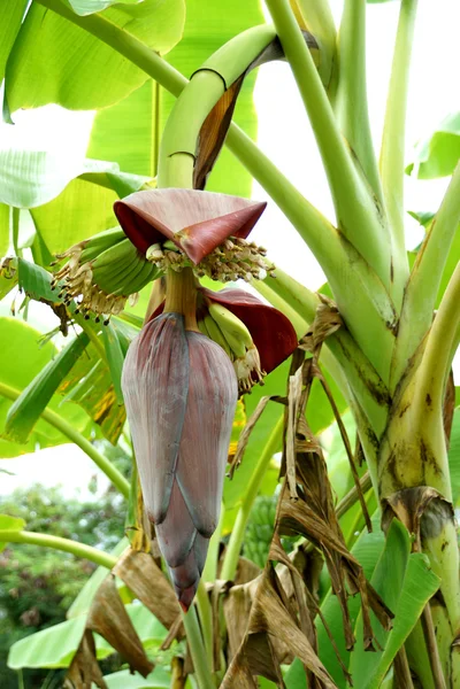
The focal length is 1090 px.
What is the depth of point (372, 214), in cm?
142.6
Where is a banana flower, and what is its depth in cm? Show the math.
Location: (194, 362)
Edges: (184, 610), (205, 193)
Size in pixels = √((205 - 184)² + (610 - 193)²) = 418 px
Real size ≈ 37.2 cm
Distance = focal length × real size / size in pixels = 1090 × 37.2 / 418 = 97.0 cm
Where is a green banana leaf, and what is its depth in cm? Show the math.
Location: (335, 618)
Edges: (303, 687), (378, 510)
Size in pixels = √((378 - 303)² + (687 - 510)²) = 192 px
Real size ≈ 25.9 cm
Distance = focal length × real size / size in pixels = 1090 × 25.9 / 192 = 147.0 cm
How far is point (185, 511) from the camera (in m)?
0.945
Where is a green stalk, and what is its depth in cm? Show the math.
Location: (330, 256)
Edges: (236, 128), (388, 378)
Size in pixels = √((388 - 236)² + (378 - 128)²) = 293 px
Real size ≈ 37.6 cm
Distance = focal length × real size / size in pixels = 1090 × 37.6 / 293 = 139.9 cm
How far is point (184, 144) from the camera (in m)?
1.064
